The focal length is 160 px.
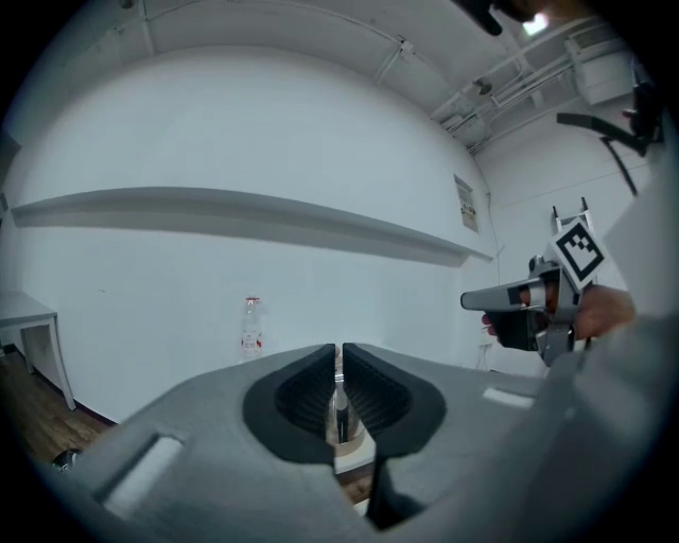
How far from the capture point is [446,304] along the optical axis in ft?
3.896

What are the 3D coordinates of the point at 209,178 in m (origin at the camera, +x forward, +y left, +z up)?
(0.488, 0.525, 0.370)

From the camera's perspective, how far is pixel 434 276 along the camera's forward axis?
1137 millimetres

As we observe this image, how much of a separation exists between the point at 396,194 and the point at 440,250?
2.197 ft

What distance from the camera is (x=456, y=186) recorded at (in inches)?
48.27

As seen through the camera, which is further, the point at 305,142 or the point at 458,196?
the point at 458,196

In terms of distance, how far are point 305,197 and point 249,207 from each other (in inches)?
11.02

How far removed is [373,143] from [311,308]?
1.043 meters

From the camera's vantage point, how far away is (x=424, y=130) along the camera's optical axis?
1.142 meters

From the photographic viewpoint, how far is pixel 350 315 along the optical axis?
0.852m

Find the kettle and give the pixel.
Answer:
[340, 415]

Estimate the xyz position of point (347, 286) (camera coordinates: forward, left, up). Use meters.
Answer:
(0.855, -0.040, -0.089)

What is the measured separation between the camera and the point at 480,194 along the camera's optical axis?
4.884 ft

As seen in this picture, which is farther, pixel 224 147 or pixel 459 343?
pixel 459 343

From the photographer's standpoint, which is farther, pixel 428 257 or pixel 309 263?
pixel 428 257

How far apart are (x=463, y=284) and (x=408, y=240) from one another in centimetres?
81.9

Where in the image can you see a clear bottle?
[251, 328]

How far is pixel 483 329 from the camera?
1.455m

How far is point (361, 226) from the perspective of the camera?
2.889ft
